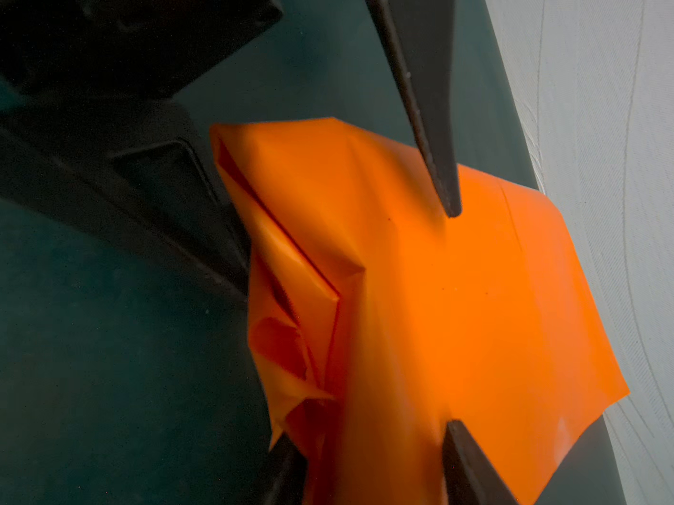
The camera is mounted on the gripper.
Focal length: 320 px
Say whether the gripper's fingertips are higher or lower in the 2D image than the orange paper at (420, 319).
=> lower
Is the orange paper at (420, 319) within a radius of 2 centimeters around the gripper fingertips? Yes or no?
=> no
